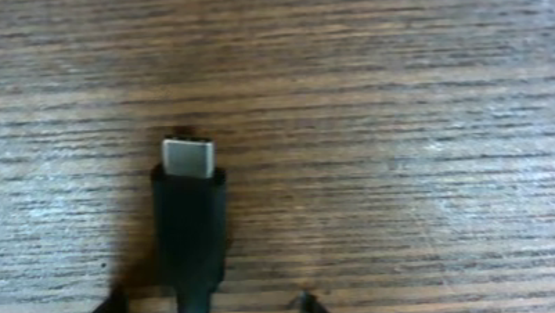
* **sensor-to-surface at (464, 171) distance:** 8.3 centimeters
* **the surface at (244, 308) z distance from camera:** 9.5 centimeters
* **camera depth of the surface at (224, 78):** 6.9 centimeters
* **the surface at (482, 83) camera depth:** 7.4 centimeters
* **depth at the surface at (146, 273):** 8.8 centimeters
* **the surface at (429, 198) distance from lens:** 8.5 centimeters
